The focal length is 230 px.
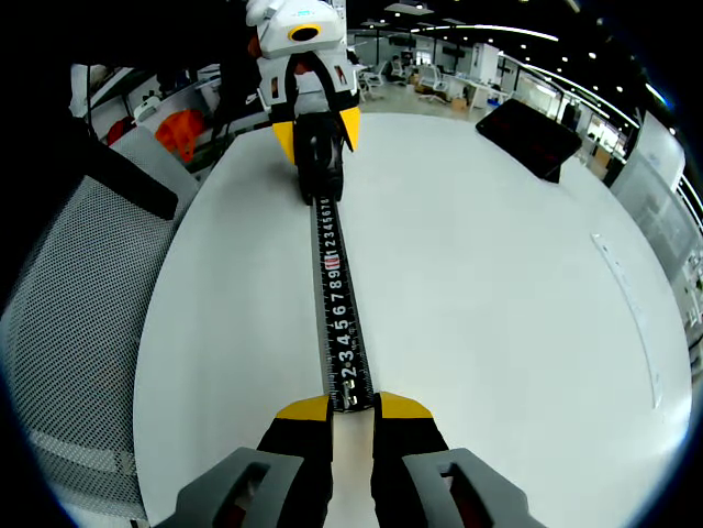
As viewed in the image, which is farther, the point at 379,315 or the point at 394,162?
the point at 394,162

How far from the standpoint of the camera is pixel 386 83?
3.50 metres

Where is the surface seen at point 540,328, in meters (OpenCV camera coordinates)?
(0.152, 0.039, 0.142)

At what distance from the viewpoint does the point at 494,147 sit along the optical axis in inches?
13.30

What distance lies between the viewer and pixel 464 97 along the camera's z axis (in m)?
2.85

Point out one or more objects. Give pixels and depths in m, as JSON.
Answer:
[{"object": "blade", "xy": [335, 308], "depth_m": 0.149}, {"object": "case", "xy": [320, 165], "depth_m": 0.200}]

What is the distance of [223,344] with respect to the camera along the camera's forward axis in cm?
14.5

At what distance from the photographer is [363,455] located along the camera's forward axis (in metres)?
0.10

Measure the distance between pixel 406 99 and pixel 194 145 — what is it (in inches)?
143.36

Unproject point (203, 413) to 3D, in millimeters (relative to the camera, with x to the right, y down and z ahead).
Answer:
(-102, 90, 115)

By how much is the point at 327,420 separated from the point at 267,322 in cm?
9.5

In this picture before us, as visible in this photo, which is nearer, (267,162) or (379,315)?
(379,315)

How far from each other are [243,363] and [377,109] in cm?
345.0

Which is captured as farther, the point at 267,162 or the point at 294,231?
the point at 267,162

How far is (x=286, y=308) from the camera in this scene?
16.1 centimetres

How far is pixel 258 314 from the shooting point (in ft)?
0.52

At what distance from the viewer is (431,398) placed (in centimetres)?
12.3

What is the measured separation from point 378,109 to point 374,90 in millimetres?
1357
